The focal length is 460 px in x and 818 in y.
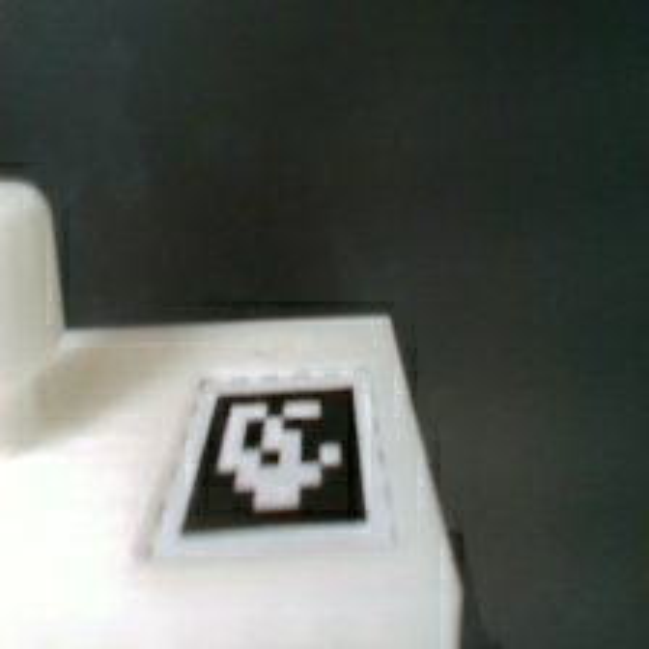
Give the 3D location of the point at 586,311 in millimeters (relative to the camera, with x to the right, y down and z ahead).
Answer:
(81, -1, 144)

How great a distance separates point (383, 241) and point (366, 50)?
3.2cm

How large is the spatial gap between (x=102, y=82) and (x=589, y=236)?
14.6 centimetres

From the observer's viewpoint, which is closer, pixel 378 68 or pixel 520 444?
pixel 378 68

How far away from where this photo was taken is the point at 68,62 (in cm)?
13.0

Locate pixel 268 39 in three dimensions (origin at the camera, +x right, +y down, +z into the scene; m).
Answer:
(-0.017, -0.044, 0.129)

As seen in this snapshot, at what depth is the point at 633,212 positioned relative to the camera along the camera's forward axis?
0.14 metres

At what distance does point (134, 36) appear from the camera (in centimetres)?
12.9

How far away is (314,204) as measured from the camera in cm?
13.8

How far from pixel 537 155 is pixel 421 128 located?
35 mm

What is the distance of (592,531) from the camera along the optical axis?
0.16 metres

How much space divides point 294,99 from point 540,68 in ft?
0.23

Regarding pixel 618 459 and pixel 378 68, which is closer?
pixel 378 68

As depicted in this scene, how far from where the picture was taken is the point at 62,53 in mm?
129

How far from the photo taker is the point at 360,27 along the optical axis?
0.13 meters

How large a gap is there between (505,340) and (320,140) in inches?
2.71

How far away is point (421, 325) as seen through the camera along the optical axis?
0.14 meters

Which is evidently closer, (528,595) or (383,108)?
(383,108)

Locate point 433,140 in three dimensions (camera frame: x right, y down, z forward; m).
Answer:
(0.031, -0.030, 0.134)

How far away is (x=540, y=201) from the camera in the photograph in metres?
0.14

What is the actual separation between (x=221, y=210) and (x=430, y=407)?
75 mm
